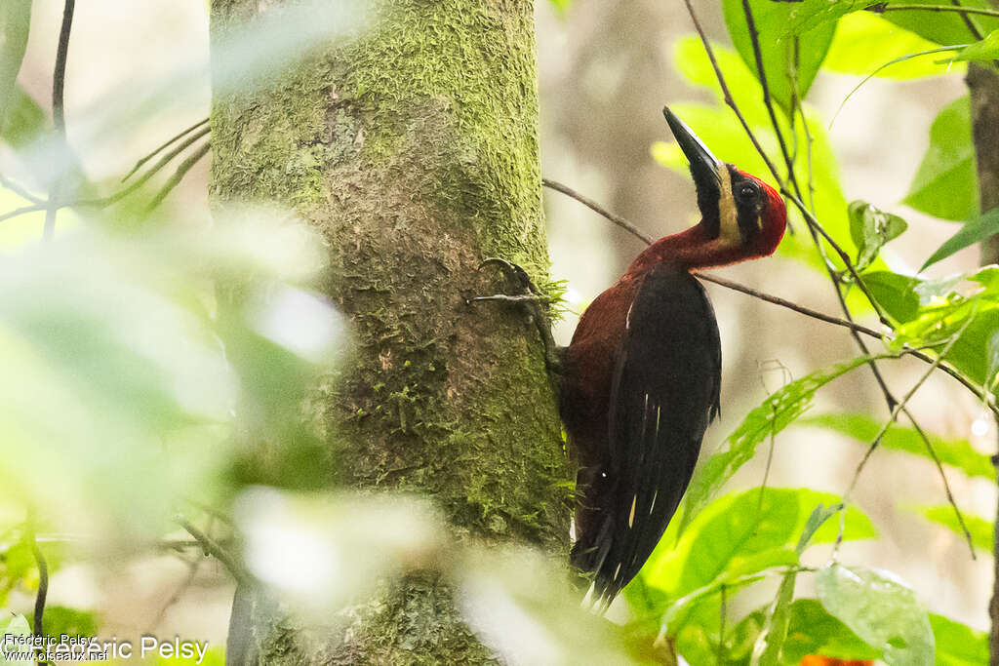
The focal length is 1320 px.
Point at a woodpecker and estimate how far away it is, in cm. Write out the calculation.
Pixel: (655, 372)
Edge pixels: (594, 599), (718, 160)
Span in pixels = √((718 − 594)² + (599 − 160)²) = 456 px
Actual span ≈ 27.6 cm
Depth = focal length × actual span ÷ span in pixels = 1320 × 27.6 ÷ 456 = 79.9 cm
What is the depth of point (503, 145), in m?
0.649
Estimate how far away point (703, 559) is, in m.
0.802
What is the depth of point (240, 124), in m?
0.615
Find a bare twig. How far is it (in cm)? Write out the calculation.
Pixel: (901, 407)
Edge pixels: (837, 540), (969, 317)
Span in pixels = √((969 − 837)² + (540 − 317)²) = 259 px
Actual span ≈ 12.4 cm
Depth = focal length × actual span ÷ span in pixels = 1320 × 12.4 ÷ 259 = 63.2 cm
